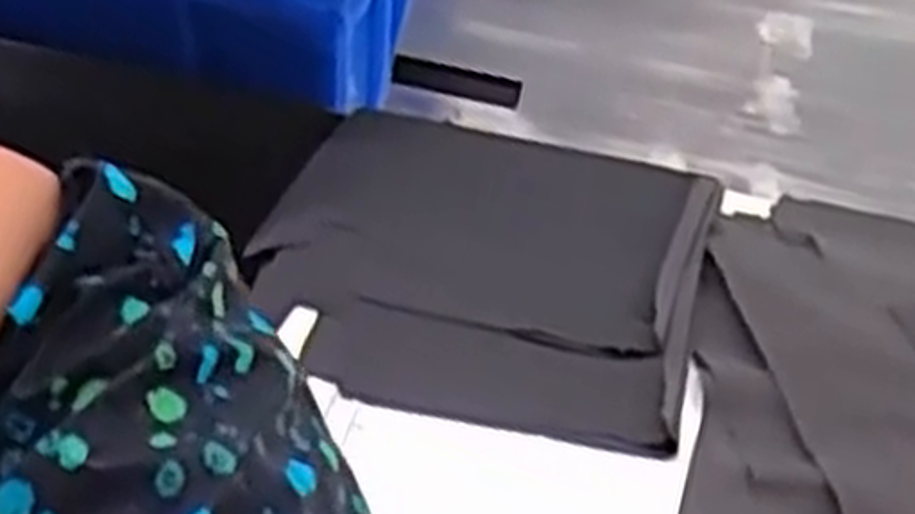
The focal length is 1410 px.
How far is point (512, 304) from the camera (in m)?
0.57
